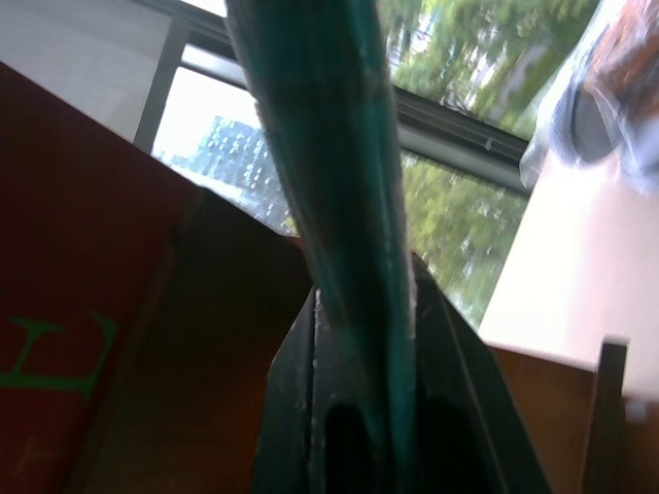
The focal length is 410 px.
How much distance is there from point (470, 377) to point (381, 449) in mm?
18

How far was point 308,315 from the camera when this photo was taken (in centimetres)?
7.4

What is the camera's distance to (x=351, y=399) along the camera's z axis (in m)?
0.061

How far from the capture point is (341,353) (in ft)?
0.208

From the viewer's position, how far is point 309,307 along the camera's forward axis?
0.076 meters

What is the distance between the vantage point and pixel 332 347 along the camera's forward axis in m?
0.065

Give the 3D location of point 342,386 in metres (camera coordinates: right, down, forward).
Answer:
(0.002, 0.021, 0.062)

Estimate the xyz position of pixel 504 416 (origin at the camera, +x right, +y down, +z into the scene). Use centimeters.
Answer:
(2.6, 2.5, 6.0)

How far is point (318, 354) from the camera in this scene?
6.5cm

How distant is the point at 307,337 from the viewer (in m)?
0.070

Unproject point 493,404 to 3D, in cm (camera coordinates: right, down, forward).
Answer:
(2.5, 2.4, 6.1)

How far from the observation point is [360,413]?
0.062 metres

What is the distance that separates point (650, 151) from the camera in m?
0.322
